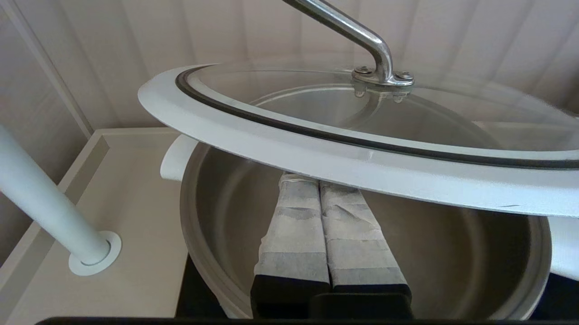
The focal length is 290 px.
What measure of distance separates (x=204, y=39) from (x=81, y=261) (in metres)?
0.311

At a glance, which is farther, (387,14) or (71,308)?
(387,14)

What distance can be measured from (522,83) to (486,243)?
12.56 inches

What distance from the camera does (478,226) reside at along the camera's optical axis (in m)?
0.314

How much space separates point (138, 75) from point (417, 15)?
1.320 ft

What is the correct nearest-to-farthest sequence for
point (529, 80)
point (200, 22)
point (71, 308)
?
1. point (71, 308)
2. point (200, 22)
3. point (529, 80)

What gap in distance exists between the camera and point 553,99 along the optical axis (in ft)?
1.589

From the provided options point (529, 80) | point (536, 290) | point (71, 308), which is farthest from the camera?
point (529, 80)

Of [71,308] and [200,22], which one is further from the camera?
[200,22]

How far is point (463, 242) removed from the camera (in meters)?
0.316

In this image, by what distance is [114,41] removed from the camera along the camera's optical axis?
1.295 ft

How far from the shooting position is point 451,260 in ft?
1.022

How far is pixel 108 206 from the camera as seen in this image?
0.393 m

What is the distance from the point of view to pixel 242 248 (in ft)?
1.055

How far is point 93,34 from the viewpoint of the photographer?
0.387 metres

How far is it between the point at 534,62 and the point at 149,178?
59.3 cm

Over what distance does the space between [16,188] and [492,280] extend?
1.359 feet

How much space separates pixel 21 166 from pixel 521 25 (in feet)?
1.933

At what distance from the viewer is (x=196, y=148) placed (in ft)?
0.992

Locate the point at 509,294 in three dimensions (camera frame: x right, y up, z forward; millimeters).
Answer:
(159, -94, 215)

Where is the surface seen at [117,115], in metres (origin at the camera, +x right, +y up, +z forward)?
(-0.280, 0.082, 0.475)

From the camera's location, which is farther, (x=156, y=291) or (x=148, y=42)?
(x=148, y=42)

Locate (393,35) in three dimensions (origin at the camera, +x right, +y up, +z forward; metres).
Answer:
(0.146, 0.187, 0.420)
